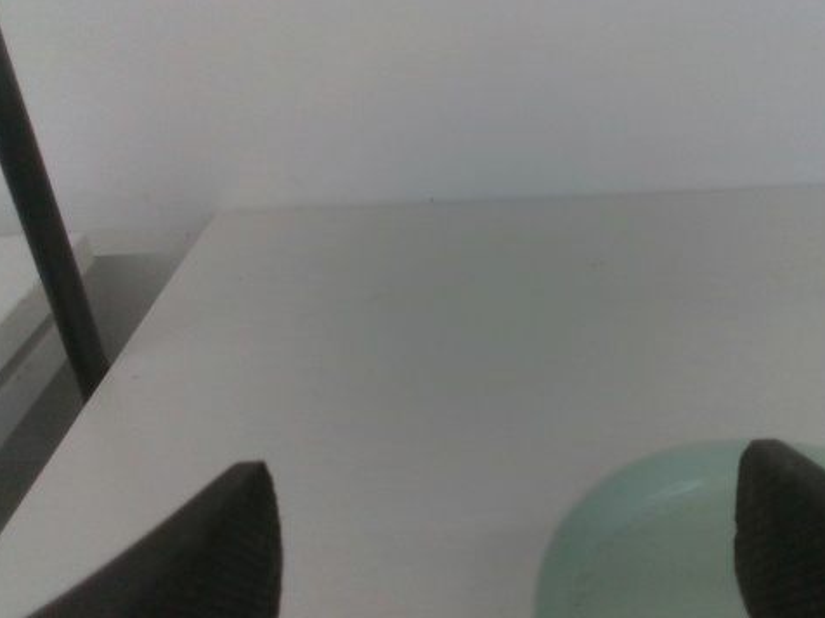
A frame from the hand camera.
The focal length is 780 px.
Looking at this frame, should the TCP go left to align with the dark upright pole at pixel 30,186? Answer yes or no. Yes.
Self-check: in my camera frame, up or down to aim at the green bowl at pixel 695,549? Shift down.
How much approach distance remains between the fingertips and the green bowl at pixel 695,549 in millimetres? 155 mm from the fingertips.
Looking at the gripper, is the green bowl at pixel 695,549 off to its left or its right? Going by the photo, right.
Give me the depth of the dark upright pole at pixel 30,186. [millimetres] It's roughly 376 mm from the lens.
